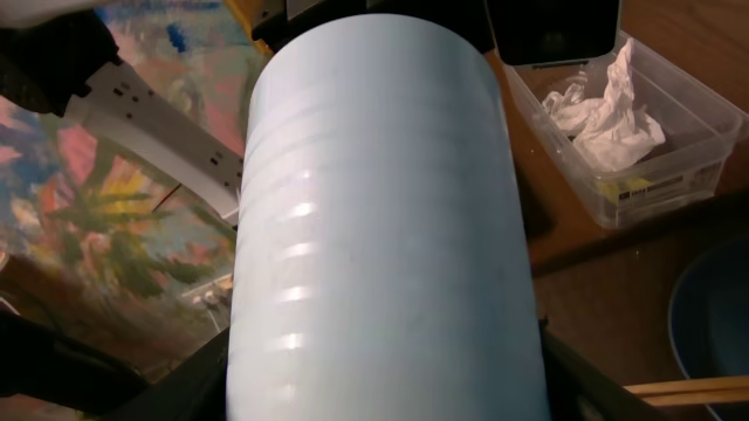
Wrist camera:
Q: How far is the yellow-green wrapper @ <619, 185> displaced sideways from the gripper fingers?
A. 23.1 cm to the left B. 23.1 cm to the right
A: B
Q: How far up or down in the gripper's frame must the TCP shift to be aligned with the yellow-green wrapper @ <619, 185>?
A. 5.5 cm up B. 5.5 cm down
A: B
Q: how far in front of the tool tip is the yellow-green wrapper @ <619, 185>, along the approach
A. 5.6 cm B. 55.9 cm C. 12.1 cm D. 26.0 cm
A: D
